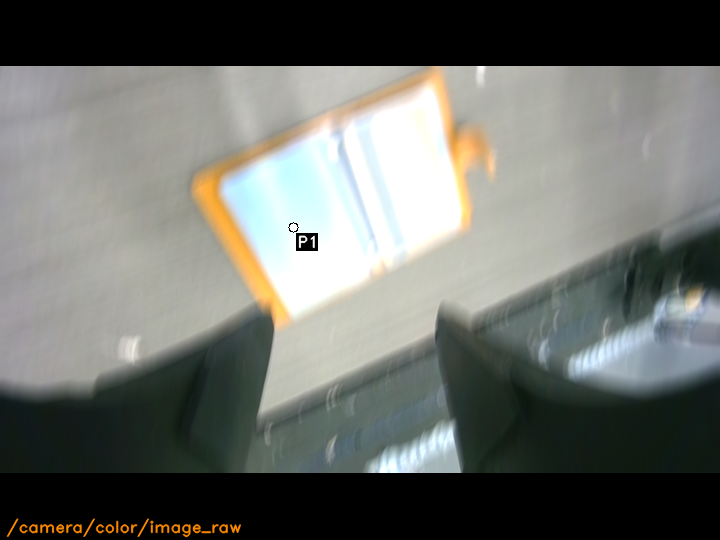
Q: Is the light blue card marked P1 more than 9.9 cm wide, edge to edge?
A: nope
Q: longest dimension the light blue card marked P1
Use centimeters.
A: around 9.2 cm
